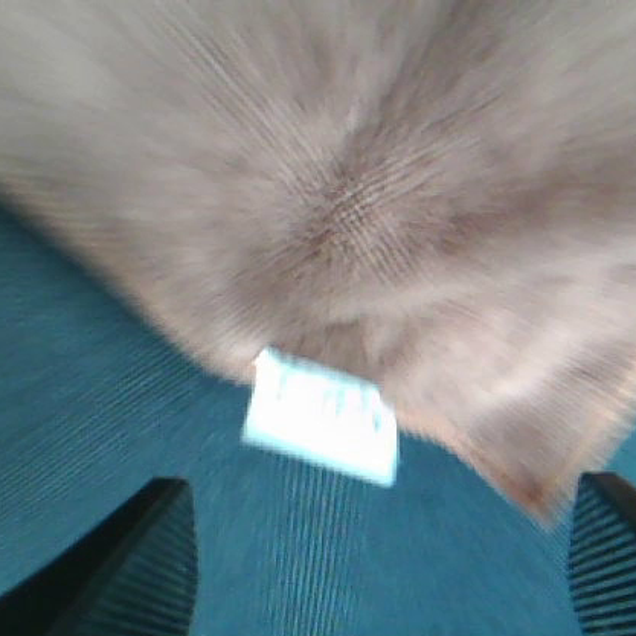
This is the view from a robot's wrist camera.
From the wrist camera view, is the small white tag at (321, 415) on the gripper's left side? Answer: yep
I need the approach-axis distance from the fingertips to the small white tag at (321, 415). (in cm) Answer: 5.6 centimeters
